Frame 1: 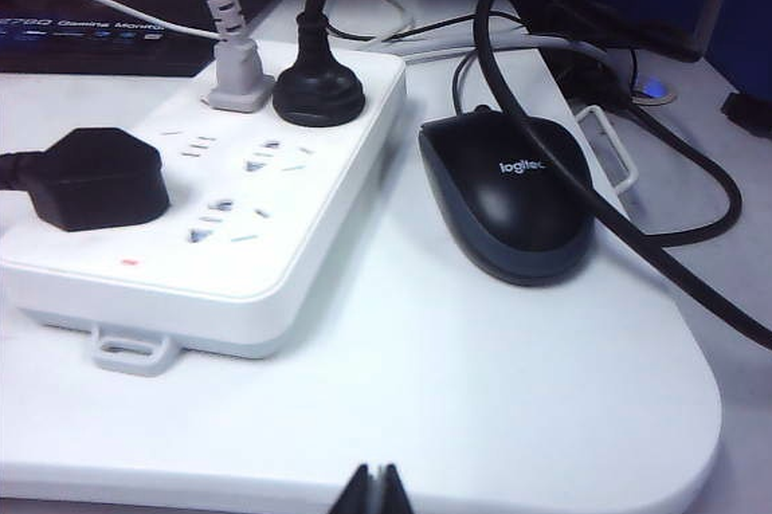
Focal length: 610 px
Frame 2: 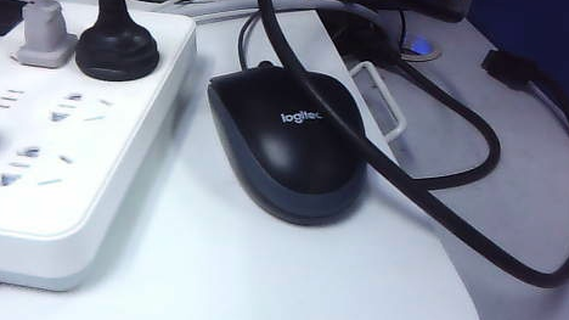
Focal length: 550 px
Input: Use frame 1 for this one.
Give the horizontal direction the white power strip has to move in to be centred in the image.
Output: Right
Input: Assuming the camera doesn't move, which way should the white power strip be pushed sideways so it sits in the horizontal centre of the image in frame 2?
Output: Right
